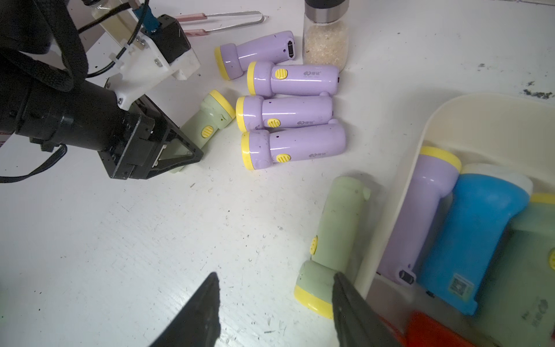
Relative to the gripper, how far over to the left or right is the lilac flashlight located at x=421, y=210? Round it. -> Around 13 centimeters to the right.
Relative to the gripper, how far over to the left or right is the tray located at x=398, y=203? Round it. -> Around 9 centimeters to the right.
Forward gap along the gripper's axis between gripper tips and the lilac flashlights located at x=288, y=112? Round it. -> I'd say 18 centimeters.
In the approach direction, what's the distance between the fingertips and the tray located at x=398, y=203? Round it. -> 6 centimeters.
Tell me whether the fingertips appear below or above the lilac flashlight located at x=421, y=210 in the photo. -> In the photo, the fingertips are below the lilac flashlight located at x=421, y=210.
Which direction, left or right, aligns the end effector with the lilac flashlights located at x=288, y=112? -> right
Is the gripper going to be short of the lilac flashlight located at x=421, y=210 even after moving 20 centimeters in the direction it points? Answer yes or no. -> no
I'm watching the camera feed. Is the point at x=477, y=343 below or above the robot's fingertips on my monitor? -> The point at x=477, y=343 appears below the robot's fingertips in the picture.
